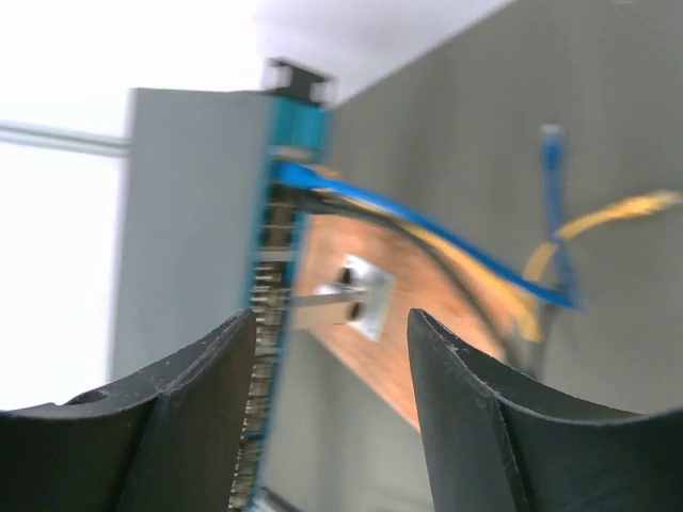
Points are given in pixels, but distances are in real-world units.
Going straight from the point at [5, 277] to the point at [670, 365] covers 89.8 centimeters.
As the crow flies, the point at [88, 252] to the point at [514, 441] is 86.0 centimeters.
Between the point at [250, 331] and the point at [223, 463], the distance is 4.2 centimeters.
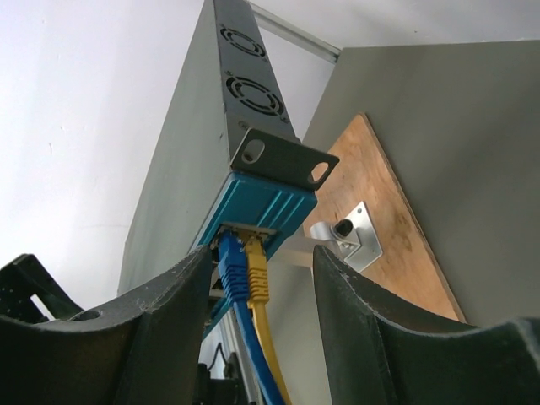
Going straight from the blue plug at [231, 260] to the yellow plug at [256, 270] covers 1.2 centimeters.
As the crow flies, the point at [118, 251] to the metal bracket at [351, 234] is 67.0 centimeters.
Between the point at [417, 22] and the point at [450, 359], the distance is 50.0 centimeters.
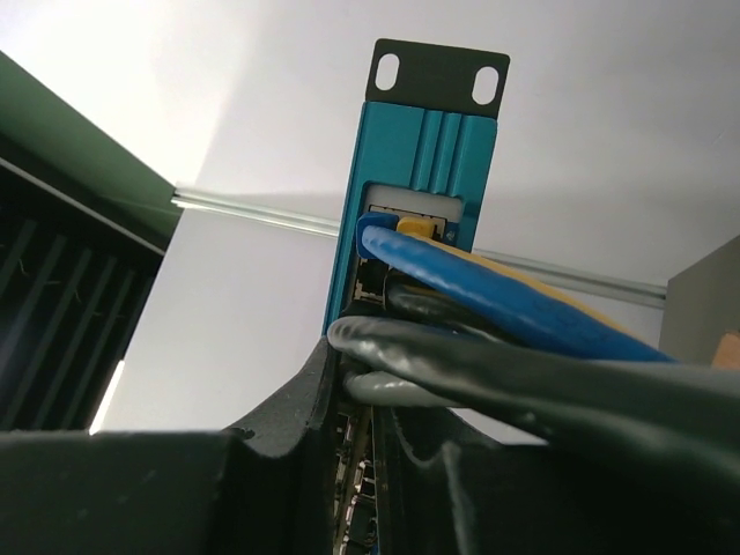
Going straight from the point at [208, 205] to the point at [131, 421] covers 45.0 centimeters.
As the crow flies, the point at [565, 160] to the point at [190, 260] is 73.3 centimeters.
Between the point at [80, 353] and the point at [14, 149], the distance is 126.1 centimeters.
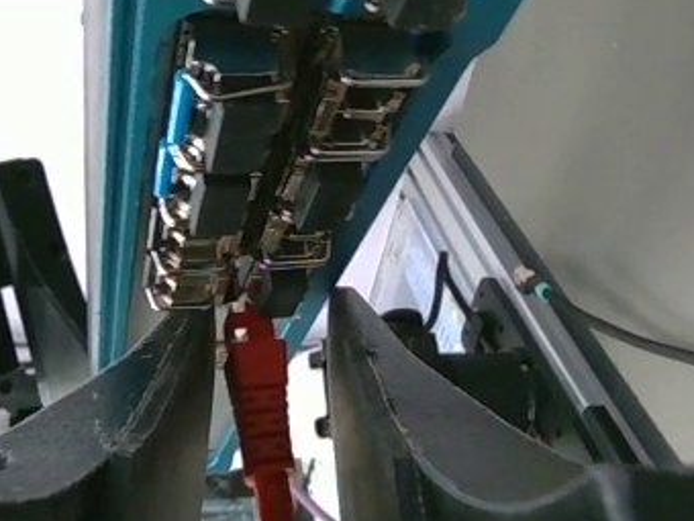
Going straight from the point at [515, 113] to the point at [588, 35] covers 10.6 centimeters.
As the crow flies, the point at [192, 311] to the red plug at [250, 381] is 1.6 centimeters.
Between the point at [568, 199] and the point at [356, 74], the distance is 48.9 centimeters.
